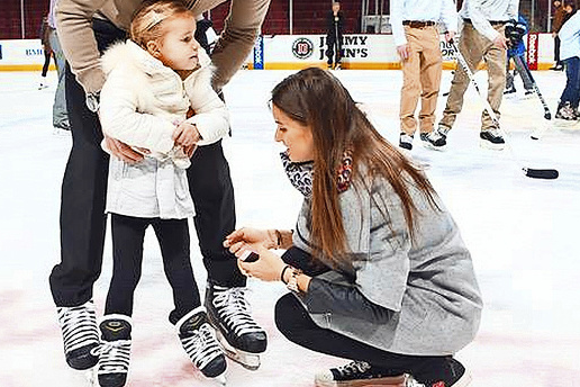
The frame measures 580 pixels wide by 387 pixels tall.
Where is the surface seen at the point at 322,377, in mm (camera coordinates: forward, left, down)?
(1830, -67, 392)

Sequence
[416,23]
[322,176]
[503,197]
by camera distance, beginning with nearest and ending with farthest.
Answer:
[322,176]
[503,197]
[416,23]

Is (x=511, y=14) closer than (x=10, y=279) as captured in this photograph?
No

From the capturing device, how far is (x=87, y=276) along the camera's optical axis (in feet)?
6.22

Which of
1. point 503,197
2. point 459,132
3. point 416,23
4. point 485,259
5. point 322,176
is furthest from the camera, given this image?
point 459,132

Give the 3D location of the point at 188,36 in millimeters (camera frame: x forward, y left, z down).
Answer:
(1747, 214, -331)

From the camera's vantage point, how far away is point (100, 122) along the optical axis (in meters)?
1.74

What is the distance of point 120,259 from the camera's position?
1835mm

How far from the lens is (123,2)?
5.86ft

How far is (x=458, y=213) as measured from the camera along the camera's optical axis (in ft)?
11.6

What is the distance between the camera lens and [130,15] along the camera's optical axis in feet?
5.94

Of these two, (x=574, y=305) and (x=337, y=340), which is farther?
(x=574, y=305)

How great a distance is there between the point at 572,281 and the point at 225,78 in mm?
1278

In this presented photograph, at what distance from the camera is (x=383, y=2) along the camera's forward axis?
629 inches

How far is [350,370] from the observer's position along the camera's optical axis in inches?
72.0

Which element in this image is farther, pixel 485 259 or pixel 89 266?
pixel 485 259

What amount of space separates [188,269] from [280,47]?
41.2 feet

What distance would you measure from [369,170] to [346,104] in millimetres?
134

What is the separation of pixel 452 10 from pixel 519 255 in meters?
2.88

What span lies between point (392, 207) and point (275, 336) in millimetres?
700

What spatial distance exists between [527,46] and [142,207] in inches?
468

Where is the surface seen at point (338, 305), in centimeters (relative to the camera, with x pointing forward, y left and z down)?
(163, -9, 21)

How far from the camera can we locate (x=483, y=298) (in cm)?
246
